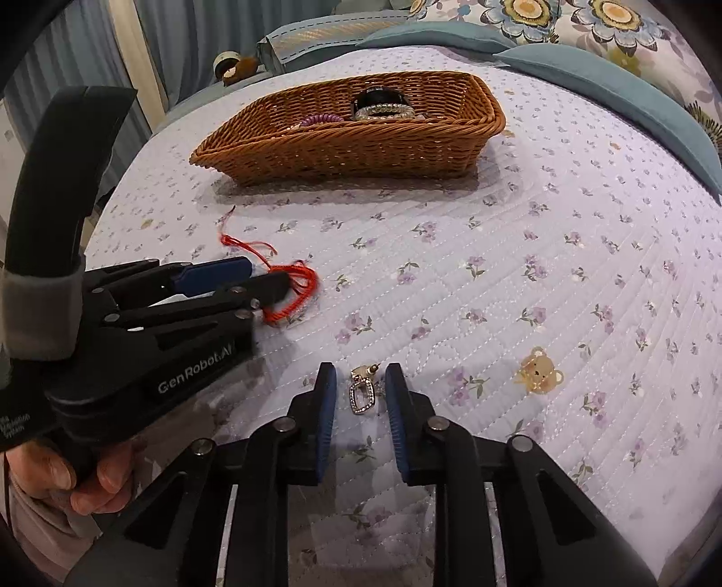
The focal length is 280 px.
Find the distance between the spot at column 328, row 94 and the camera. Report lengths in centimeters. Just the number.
28.1

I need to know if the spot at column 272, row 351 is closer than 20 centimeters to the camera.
yes

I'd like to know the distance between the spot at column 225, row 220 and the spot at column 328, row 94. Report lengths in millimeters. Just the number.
217

